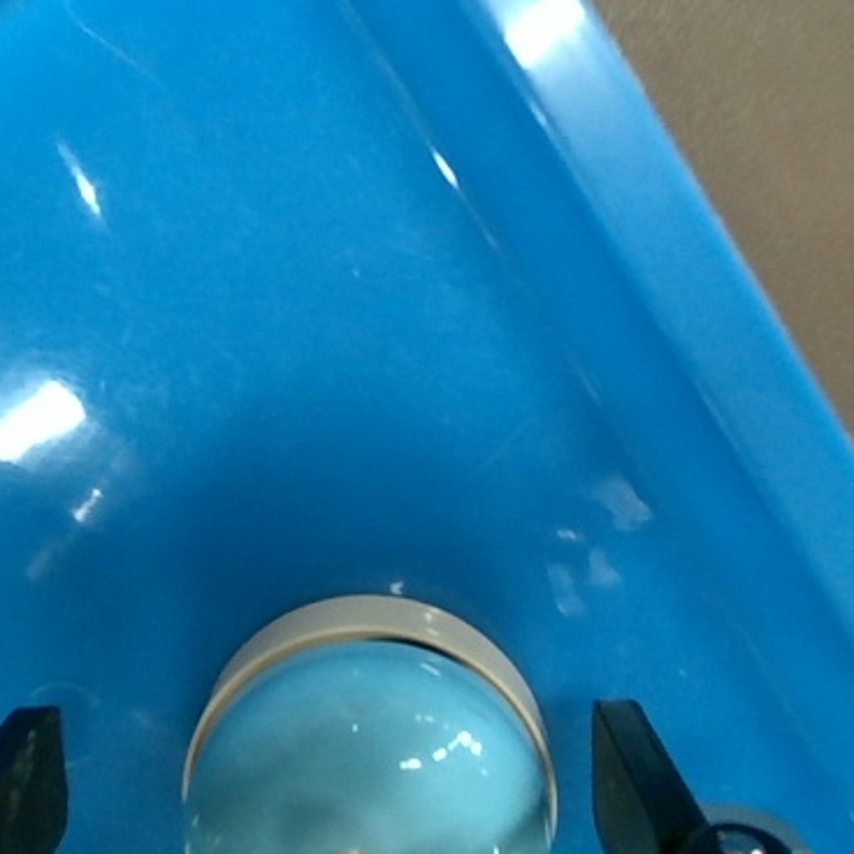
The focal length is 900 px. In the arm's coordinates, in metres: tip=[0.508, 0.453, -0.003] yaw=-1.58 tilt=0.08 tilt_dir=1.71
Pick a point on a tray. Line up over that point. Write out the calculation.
Tray: pixel (685, 300)
Spot straight below the gripper: (329, 720)
Offset right in the image ~ 0.054 m
Offset up in the image ~ 0.077 m
Image right, in the arm's axes = (cos(yaw), sin(yaw)) = (cos(-1.58), sin(-1.58)) = (-0.009, -1.000)
Image up, in the arm's axes = (-sin(yaw), cos(yaw)) = (1.000, -0.009)
Move = offset right * image right + offset up * image up = 0.054 * (-0.009, -1.000) + 0.077 * (1.000, -0.009) = (0.077, -0.055) m
Goal = tip + move = (0.508, 0.453) + (0.077, -0.055) = (0.585, 0.398) m
Distance to move = sqrt(0.077**2 + (-0.055)**2) = 0.095 m
Lined up before moving (within 0.02 m)? 0.095 >= 0.02, so no
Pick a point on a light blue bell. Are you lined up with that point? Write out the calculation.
Light blue bell: pixel (374, 785)
Spot straight below the gripper: (329, 720)
Offset right in the image ~ 0.011 m
Offset up in the image ~ 0.009 m (measured in the arm's xy plane; from this camera angle, the point appears below the landing spot)
Image right, in the arm's axes = (cos(yaw), sin(yaw)) = (cos(-1.58), sin(-1.58)) = (-0.009, -1.000)
Image up, in the arm's axes = (-sin(yaw), cos(yaw)) = (1.000, -0.009)
Move = offset right * image right + offset up * image up = 0.011 * (-0.009, -1.000) + 0.009 * (1.000, -0.009) = (0.009, -0.011) m
Goal = tip + move = (0.508, 0.453) + (0.009, -0.011) = (0.517, 0.442) m
Distance to move = sqrt(0.009**2 + (-0.011)**2) = 0.014 m
Lined up (within 0.02 m)? 0.014 < 0.02, so yes
